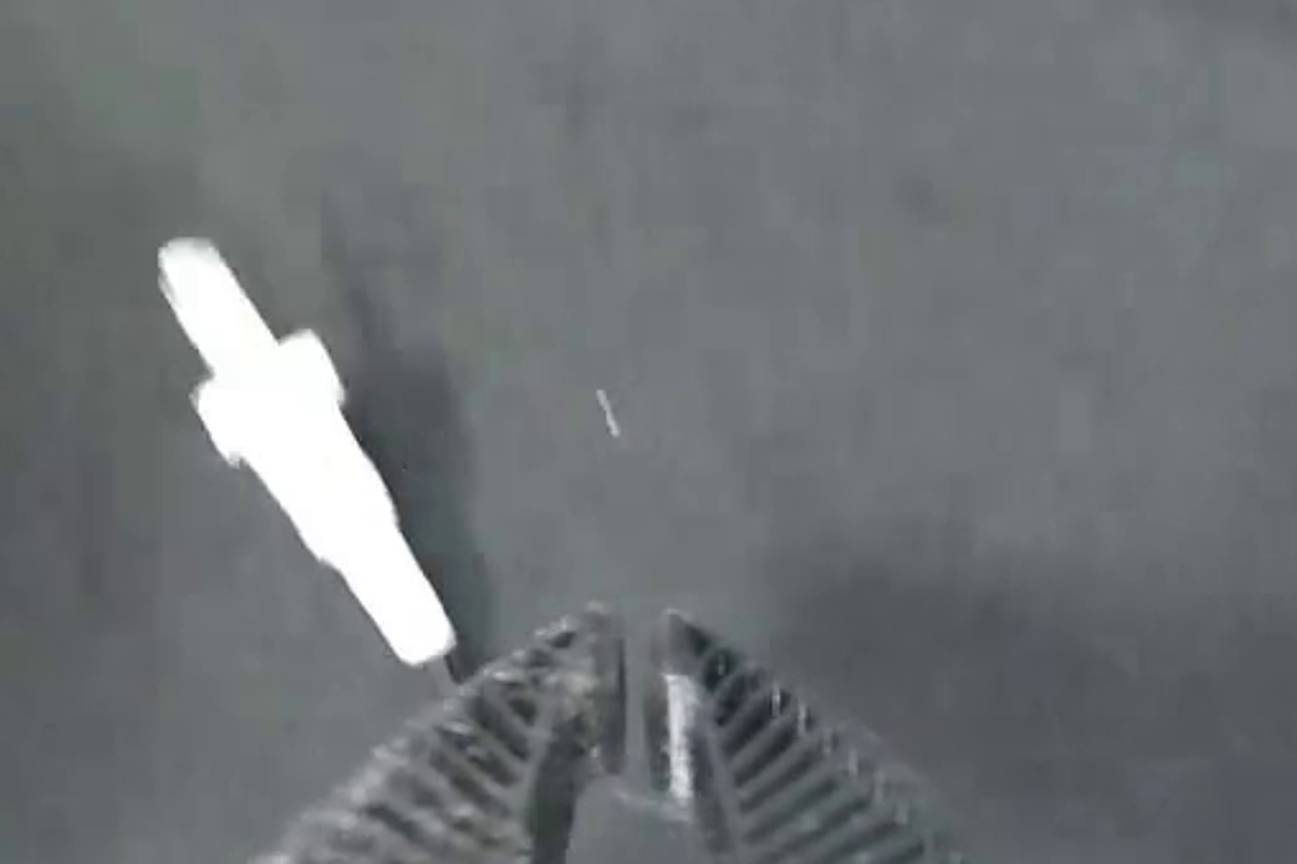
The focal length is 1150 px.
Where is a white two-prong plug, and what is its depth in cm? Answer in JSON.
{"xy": [291, 424], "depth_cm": 15.1}
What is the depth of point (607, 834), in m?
0.16
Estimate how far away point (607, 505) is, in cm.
15.6
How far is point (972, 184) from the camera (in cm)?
15.3
